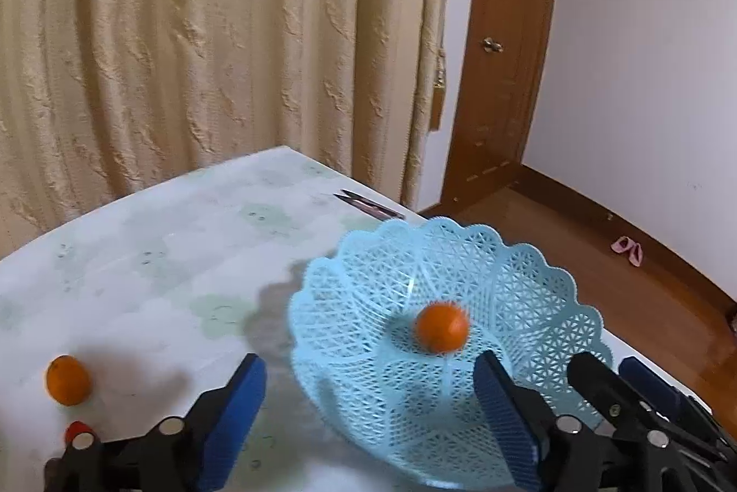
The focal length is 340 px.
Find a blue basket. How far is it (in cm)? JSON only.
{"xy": [405, 402], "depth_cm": 20.7}
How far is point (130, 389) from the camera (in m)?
0.191
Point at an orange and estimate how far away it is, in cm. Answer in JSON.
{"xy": [442, 325], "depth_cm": 22.2}
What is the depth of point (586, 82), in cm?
158.9
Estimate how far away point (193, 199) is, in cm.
38.8
